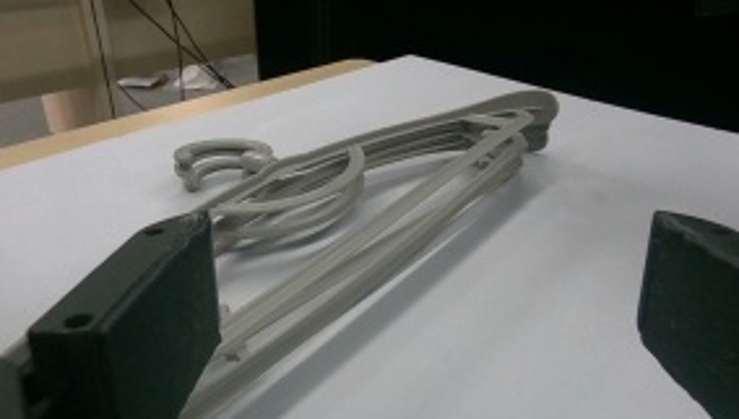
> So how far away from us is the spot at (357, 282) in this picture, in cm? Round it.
28 centimeters.
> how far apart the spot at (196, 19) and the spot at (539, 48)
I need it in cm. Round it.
120 centimeters.
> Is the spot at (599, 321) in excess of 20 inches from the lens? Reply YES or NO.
NO.
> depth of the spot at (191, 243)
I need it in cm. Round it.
9 centimeters.
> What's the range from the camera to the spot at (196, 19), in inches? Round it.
73 inches.
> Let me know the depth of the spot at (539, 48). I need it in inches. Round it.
43 inches.
